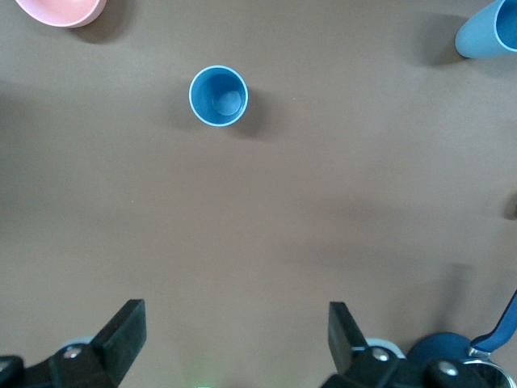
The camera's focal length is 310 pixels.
1. What is the Euclidean distance from the gripper fingertips to the blue cup @ <218, 93>?
A. 42.1 centimetres
B. 9.0 centimetres
C. 25.2 centimetres
D. 15.1 centimetres
A. 42.1 centimetres
